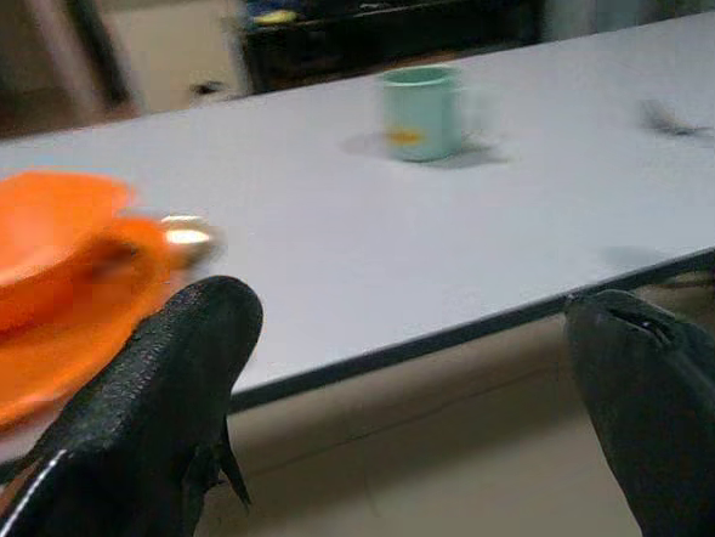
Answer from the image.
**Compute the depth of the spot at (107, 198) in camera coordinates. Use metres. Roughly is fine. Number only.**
0.36

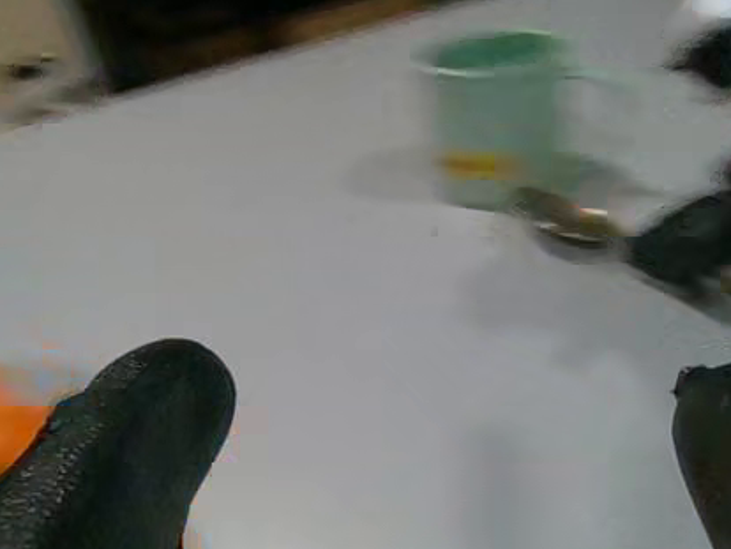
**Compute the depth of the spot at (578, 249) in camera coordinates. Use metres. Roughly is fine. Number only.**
0.35

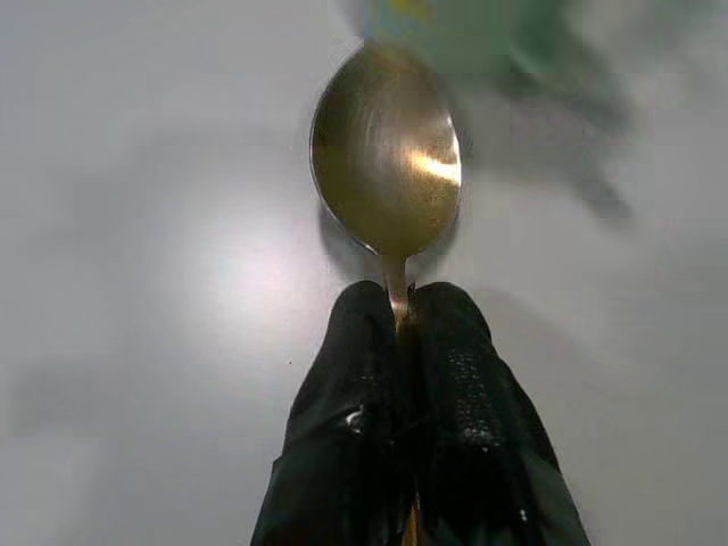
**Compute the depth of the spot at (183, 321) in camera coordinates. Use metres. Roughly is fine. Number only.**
0.12

